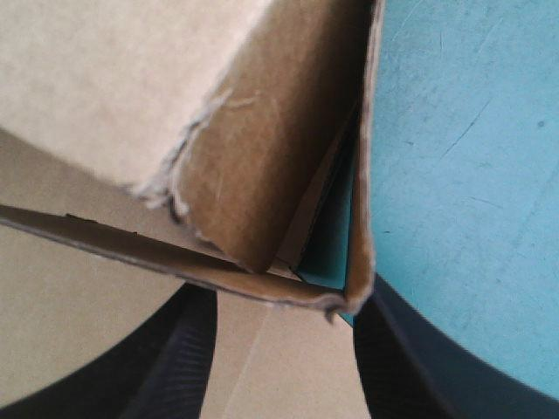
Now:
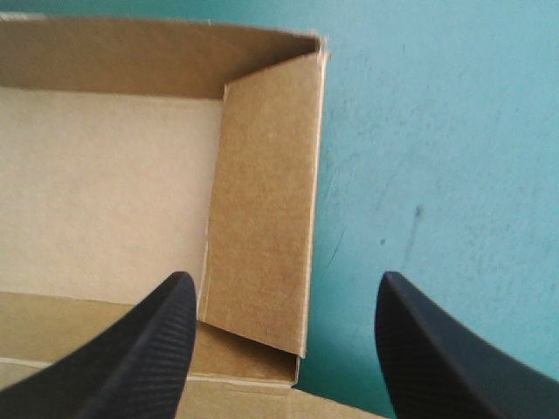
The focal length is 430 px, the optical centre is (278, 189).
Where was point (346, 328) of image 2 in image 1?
[462, 221]
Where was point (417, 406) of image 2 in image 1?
on the gripper
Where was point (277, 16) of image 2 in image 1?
out of view
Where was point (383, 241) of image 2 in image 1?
[541, 123]
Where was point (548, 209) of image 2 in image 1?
out of view
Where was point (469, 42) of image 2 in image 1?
out of view
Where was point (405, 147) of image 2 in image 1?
out of view
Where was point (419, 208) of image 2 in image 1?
out of view
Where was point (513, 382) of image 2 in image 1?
on the gripper
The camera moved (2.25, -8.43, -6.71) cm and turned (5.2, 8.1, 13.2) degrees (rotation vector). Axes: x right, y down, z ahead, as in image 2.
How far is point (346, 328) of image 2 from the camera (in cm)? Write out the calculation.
Same point in image 1: (462, 221)
Lens distortion: small
Corrected for the turn = (462, 221) rotated by (-5.2, -8.1, -13.2) degrees = (402, 223)
Parallax in y = 223 - 328 = -105 px
Pixels from centre = 223 - 189 = 34 px
Depth = (focal length · move down - pixels from centre · move ahead) / parallax = (430 · (-8.43) - 34 · (-6.71)) / (-105) = (-3624.9 - (-228.14)) / (-105) = -3396.76 / (-105) = 32.4 cm
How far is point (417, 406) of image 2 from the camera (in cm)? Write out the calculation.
Same point in image 1: it moves with the camera, so can't triangulate
Estimated depth ≈ 9.0 cm
